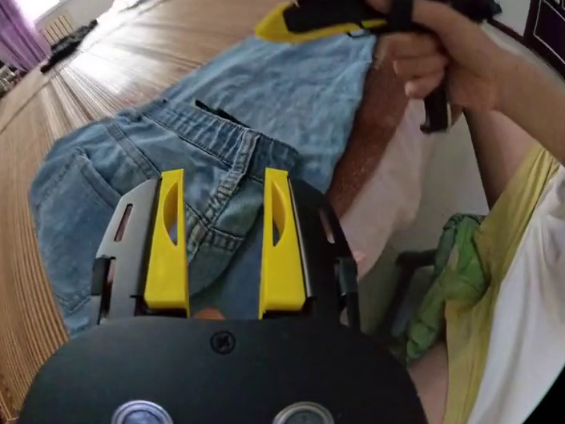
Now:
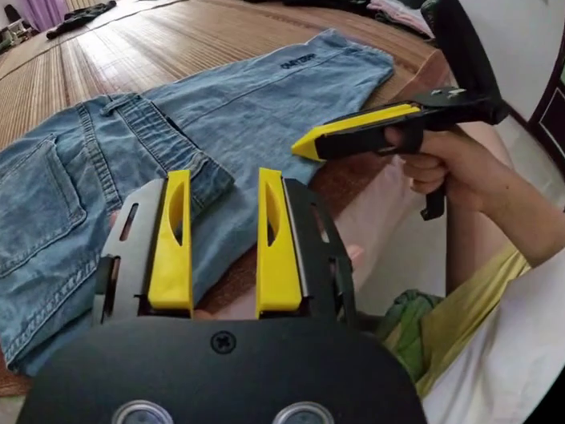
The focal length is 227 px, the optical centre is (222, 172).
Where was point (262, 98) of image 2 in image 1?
[283, 65]
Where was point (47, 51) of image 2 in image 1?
[48, 83]
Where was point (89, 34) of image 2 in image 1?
[83, 55]
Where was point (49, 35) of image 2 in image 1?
[42, 69]
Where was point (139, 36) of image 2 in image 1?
[137, 42]
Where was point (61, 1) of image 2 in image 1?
[39, 37]
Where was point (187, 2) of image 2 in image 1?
[170, 1]
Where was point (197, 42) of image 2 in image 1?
[199, 33]
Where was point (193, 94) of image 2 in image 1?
[218, 77]
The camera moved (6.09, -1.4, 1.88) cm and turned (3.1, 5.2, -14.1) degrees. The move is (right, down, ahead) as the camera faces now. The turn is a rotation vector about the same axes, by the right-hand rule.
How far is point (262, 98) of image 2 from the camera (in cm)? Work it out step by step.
In image 1: (283, 65)
Lens distortion: too large to triangulate
Depth ~ 53.5 cm
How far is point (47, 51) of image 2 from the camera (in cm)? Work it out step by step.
In image 1: (48, 83)
Lens distortion: too large to triangulate
Depth ~ 121.3 cm
